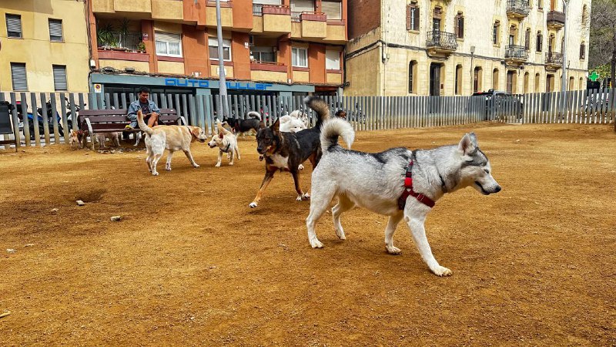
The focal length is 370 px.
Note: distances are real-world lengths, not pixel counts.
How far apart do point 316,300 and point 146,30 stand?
26.2 m

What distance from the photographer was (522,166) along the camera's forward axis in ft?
25.9

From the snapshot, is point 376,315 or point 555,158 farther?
point 555,158

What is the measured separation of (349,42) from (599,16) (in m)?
27.4

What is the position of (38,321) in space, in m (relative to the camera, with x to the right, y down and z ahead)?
(-1.72, 0.94, 2.37)

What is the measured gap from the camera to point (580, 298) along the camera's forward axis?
256cm

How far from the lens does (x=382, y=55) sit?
28422 mm

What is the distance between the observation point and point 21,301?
2607 millimetres

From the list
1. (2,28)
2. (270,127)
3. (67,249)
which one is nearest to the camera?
(67,249)

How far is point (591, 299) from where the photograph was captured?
254 centimetres

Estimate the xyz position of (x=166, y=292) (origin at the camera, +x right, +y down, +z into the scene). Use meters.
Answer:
(-1.04, 0.88, 2.74)

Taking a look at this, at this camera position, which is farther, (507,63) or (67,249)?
(507,63)

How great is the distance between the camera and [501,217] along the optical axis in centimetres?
448

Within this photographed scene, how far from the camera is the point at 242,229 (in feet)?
13.9

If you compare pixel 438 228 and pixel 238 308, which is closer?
pixel 238 308

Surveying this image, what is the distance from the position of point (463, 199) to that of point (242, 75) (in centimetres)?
2463

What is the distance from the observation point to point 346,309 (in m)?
2.49

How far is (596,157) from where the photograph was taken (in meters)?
8.92

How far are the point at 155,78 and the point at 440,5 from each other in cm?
2348

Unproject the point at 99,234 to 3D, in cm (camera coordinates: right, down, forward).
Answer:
(-228, 67, 406)

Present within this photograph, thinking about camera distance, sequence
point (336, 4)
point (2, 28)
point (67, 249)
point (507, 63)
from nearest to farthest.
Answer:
point (67, 249) → point (2, 28) → point (336, 4) → point (507, 63)

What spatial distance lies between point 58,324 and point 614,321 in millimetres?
3450

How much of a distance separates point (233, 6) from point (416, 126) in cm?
1505
